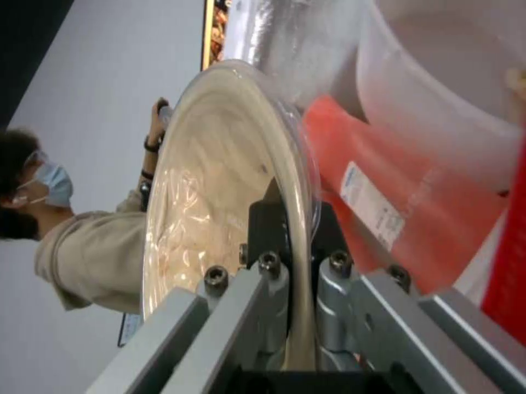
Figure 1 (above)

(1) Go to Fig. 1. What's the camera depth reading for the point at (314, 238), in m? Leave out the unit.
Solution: 0.12
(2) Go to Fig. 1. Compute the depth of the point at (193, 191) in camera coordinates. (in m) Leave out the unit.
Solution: 0.20
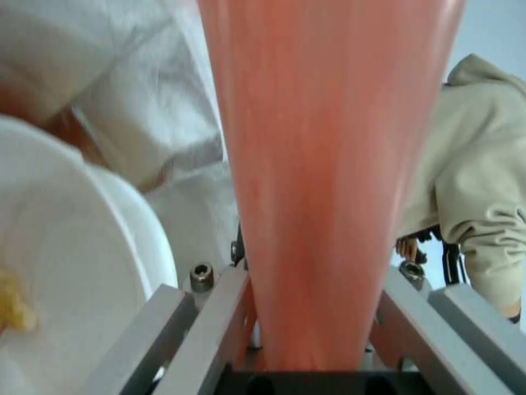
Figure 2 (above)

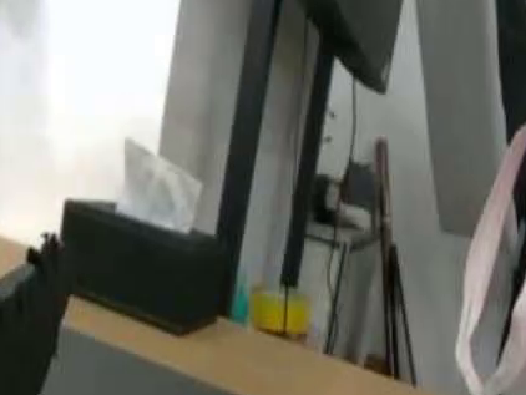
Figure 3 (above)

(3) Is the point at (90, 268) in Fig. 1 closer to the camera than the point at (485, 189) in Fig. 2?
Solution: no
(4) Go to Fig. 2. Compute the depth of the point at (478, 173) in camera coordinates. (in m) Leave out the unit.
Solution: 0.67
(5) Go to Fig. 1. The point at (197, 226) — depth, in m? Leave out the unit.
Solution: 0.20
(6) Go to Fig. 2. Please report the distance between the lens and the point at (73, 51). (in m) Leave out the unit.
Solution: 0.23
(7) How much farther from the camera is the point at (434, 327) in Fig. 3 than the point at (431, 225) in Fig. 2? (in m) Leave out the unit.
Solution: 2.34
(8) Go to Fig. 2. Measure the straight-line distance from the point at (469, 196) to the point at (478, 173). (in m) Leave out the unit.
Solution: 0.05
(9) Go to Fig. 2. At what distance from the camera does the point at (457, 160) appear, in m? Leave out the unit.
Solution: 0.70
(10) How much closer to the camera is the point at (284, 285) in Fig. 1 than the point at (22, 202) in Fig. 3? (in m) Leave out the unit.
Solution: 1.03
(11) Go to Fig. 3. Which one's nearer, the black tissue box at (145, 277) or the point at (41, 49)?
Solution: black tissue box at (145, 277)
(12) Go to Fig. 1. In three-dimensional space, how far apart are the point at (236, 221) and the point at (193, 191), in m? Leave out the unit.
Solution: 0.04
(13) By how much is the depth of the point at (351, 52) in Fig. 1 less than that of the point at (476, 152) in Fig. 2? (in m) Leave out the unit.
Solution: 0.38
